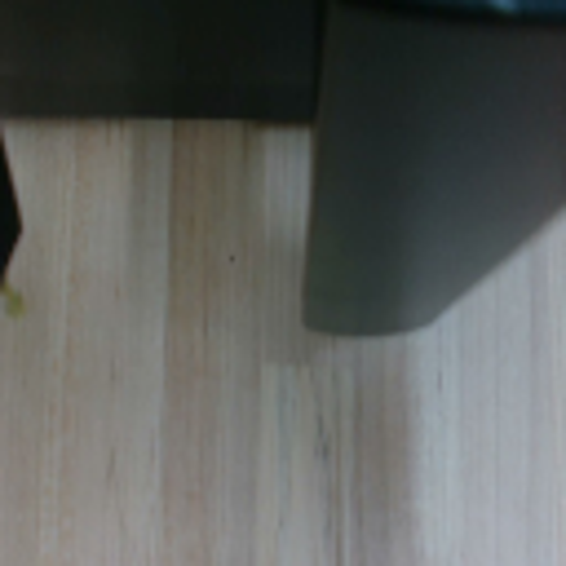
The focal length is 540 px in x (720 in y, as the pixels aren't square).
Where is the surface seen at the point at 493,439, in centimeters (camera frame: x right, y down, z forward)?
(6.5, 3.7, 17.2)

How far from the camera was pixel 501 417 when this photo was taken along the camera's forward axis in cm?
17.2

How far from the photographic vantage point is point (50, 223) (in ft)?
0.603

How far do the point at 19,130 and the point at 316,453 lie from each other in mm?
128

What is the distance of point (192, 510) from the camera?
0.173 metres

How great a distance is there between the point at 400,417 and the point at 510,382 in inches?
1.40

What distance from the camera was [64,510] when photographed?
17.5cm

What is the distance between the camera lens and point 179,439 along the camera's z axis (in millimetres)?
176

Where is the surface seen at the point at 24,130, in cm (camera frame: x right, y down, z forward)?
(-8.8, -3.8, 18.7)

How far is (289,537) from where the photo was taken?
6.75 inches

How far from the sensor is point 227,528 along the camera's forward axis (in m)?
0.172

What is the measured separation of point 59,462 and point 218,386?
0.177 ft

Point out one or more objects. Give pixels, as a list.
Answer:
- fryer handle [422, 179]
- wooden table [201, 378]

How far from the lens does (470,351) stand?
17.5 centimetres
